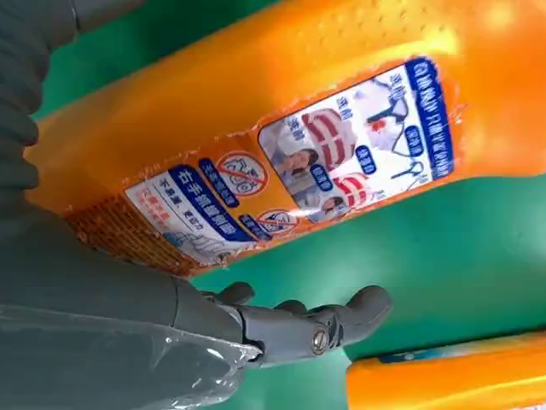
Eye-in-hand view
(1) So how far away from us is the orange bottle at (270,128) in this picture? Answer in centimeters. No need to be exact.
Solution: 11
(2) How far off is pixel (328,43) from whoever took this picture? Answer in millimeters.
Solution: 98
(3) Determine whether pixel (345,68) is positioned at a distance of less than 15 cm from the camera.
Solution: yes
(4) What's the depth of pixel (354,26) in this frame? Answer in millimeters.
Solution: 96
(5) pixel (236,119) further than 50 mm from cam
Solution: yes
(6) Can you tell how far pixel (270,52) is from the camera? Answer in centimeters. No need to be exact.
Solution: 10
